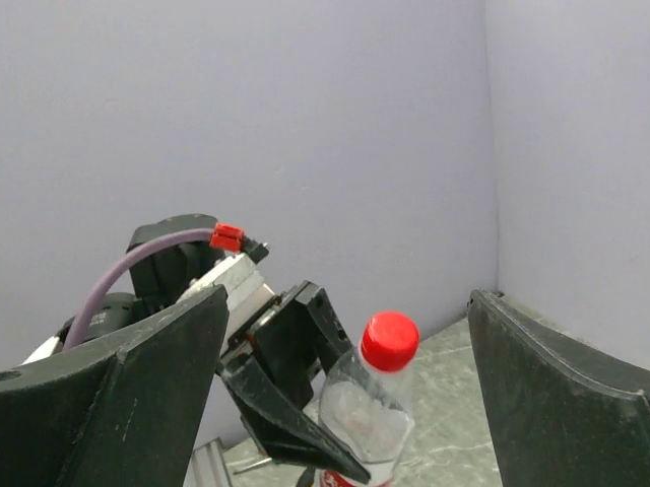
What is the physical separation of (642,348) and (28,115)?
1006mm

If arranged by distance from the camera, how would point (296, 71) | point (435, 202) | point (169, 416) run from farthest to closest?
point (435, 202) > point (296, 71) > point (169, 416)

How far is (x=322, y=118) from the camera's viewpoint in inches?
28.76

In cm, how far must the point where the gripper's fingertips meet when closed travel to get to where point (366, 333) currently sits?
10.4

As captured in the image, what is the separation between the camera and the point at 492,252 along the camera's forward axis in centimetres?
100.0

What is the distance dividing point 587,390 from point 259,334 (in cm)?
24.9

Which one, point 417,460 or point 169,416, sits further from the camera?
point 417,460

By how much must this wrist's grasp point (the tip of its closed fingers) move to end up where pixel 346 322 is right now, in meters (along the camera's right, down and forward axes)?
(0.038, 0.138, 0.729)

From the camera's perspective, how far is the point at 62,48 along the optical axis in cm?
57.1

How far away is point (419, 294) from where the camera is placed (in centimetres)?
94.0

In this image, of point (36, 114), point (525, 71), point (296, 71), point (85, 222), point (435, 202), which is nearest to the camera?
point (36, 114)

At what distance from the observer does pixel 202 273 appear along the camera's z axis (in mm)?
336

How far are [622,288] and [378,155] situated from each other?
0.492m

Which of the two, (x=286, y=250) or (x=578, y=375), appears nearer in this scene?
(x=578, y=375)

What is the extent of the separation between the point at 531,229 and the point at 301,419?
752 millimetres

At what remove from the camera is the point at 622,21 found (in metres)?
0.582

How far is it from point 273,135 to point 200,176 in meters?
0.129

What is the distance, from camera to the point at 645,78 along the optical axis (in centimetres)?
57.9

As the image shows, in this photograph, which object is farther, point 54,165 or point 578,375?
point 54,165

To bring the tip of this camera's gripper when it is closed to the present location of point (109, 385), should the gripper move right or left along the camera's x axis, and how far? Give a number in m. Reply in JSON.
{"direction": "left", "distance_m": 0.047}

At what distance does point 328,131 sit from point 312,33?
151 mm

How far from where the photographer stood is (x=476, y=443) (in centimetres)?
70.8

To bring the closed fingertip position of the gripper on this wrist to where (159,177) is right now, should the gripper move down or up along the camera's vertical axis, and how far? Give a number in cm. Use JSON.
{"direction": "up", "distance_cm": 11.4}

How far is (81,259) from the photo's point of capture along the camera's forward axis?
0.654 m

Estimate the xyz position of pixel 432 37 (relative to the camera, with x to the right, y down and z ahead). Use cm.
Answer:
(19.3, -37.1, 77.2)

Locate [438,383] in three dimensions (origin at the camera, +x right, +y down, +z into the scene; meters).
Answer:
(0.220, 0.271, 0.839)

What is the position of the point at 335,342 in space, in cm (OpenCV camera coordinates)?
(0.8, 7.2, 32.3)
